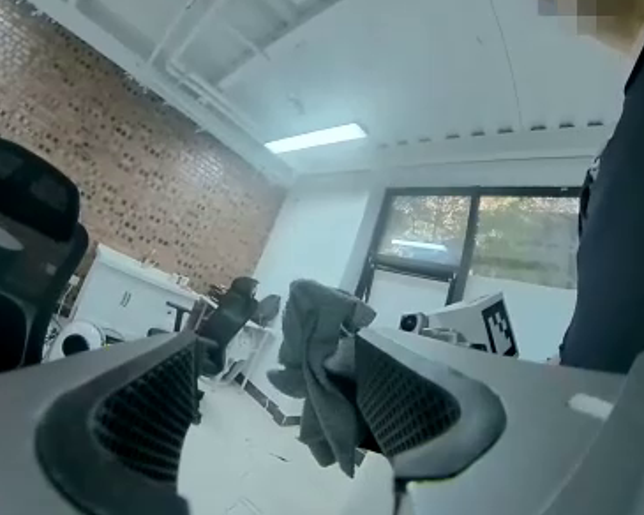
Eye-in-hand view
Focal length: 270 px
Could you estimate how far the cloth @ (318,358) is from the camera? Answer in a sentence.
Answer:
It's about 0.17 m away.
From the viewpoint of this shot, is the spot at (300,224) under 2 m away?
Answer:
No.
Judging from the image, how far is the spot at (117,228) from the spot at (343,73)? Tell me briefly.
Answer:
About 2.61 m apart.
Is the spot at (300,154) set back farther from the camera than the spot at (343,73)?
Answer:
Yes.
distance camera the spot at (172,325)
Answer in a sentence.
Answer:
That's 2.23 m.
